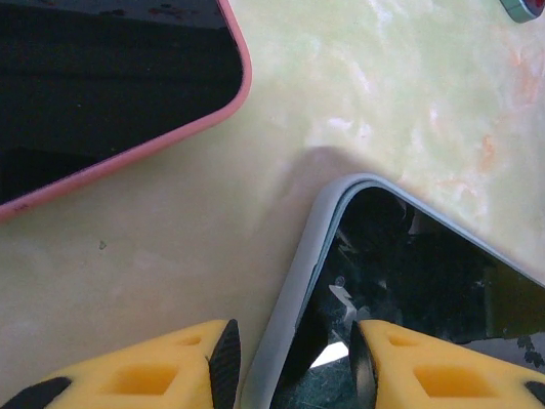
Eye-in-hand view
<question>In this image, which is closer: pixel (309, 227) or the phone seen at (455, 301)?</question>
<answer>pixel (309, 227)</answer>
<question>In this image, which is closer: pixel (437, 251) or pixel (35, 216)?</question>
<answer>pixel (35, 216)</answer>
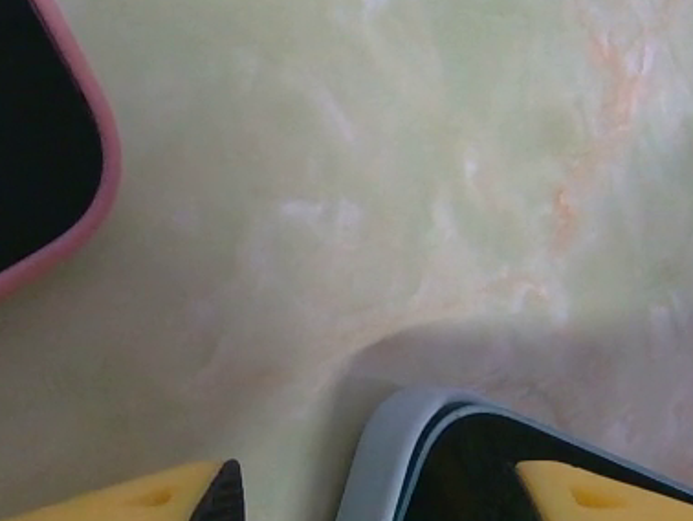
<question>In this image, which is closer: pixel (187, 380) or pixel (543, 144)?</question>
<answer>pixel (187, 380)</answer>
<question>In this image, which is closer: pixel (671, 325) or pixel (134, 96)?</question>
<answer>pixel (134, 96)</answer>
